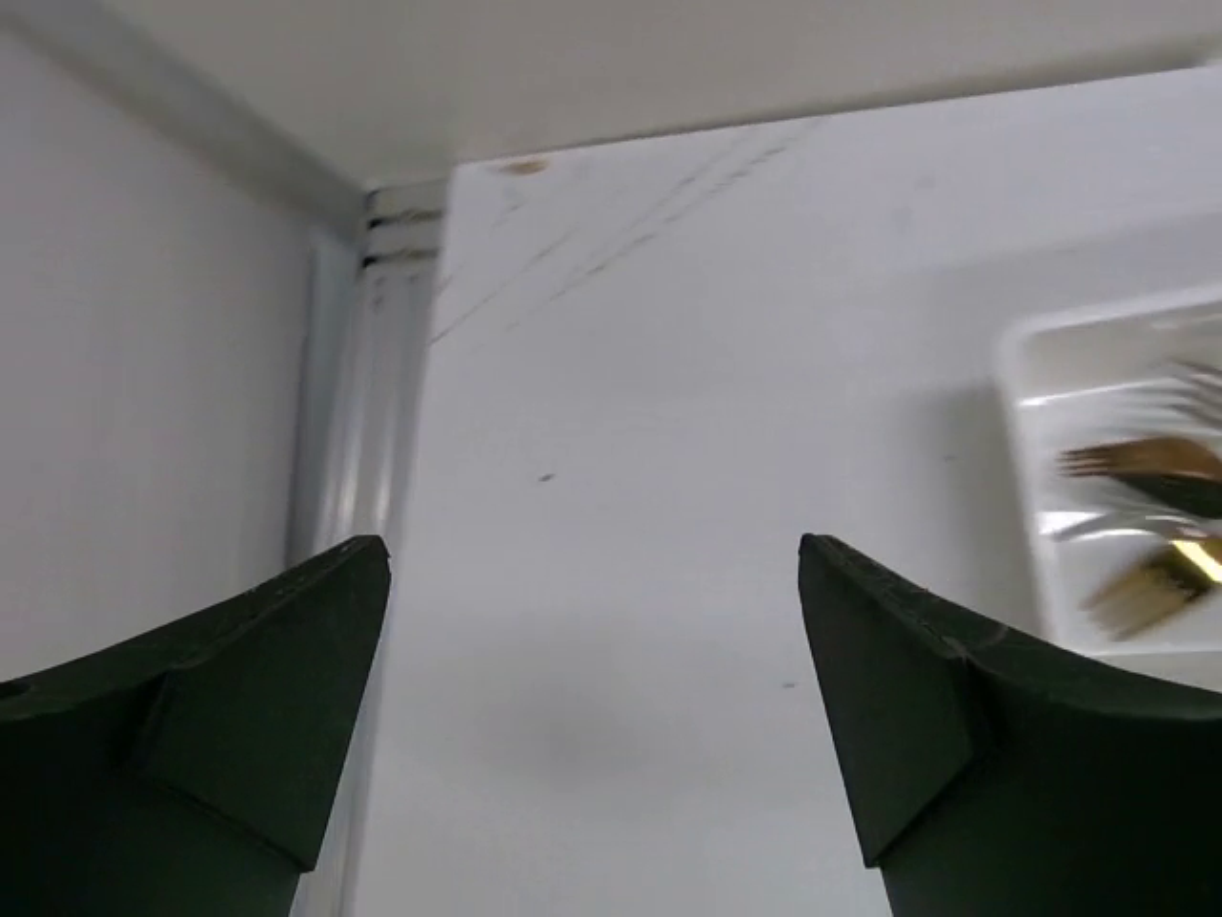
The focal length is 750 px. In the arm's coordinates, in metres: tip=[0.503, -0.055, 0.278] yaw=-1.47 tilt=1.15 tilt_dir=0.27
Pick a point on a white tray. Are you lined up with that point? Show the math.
White tray: pixel (1083, 371)
Going straight down, the gripper lands at: (779, 608)
Gap right in the picture ≈ 0.145 m
Gap up in the picture ≈ 0.099 m
Picture right, in the arm's axes = (cos(yaw), sin(yaw)) = (cos(-1.47), sin(-1.47)) = (0.101, -0.995)
Picture up, in the arm's axes = (-sin(yaw), cos(yaw)) = (0.995, 0.101)
Move = gap right · picture right + gap up · picture up = 0.145 · (0.101, -0.995) + 0.099 · (0.995, 0.101) = (0.113, -0.134) m
Target = tip + move = (0.503, -0.055) + (0.113, -0.134) = (0.616, -0.189) m
Length of the move = √(0.113² + (-0.134)²) = 0.175 m
Lined up (within 0.02 m)? 0.175 ≥ 0.02, so no
